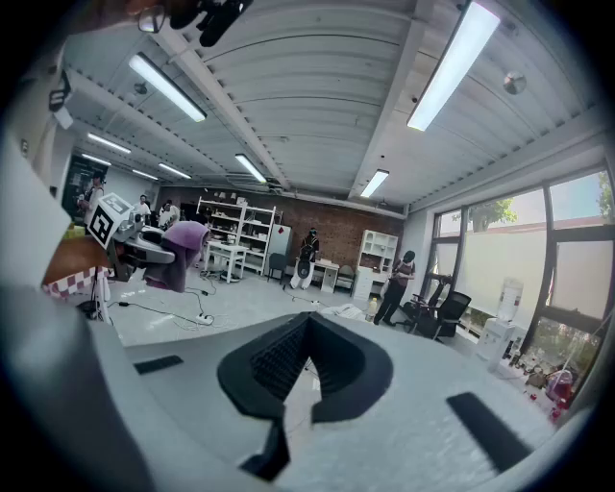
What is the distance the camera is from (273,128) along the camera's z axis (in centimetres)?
193.8

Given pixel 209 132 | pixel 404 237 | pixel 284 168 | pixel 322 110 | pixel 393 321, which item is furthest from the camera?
pixel 404 237

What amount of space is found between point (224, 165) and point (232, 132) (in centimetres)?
193.4

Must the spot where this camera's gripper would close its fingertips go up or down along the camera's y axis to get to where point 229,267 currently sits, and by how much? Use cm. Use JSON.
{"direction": "down", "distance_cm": 50.9}

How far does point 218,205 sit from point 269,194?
1.790m

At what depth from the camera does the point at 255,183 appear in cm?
405.0

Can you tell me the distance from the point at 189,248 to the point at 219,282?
10.363 feet

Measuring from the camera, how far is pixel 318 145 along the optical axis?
2.249 meters

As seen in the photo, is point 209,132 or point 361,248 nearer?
point 209,132

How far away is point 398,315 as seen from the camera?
2.891 meters

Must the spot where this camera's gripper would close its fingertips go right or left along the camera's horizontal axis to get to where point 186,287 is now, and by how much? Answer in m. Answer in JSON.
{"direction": "left", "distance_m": 2.211}

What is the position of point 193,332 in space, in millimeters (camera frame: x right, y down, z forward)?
(-1332, 1048, 1243)

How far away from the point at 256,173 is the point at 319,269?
10.352 ft

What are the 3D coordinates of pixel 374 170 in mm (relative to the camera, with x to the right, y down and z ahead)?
(1304, -1417, 2579)

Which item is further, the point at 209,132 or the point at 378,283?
the point at 378,283

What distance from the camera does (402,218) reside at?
3.895m

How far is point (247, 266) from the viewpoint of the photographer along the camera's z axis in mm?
4046

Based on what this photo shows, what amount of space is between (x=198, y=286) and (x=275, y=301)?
4.997ft

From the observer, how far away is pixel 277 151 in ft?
8.690

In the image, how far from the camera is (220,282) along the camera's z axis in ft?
9.223

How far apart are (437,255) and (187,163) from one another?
755.5cm

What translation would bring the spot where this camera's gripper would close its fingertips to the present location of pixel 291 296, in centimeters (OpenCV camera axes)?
(-37.6, 116.6, 296.0)

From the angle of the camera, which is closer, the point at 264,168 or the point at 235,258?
the point at 235,258

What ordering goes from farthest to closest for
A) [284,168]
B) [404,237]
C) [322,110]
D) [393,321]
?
[404,237], [284,168], [393,321], [322,110]

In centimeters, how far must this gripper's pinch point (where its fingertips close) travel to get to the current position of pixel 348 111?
215.3

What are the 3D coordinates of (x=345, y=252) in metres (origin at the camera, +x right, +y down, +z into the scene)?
(1.123, 0.334, 4.359)

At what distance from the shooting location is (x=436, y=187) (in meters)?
2.374
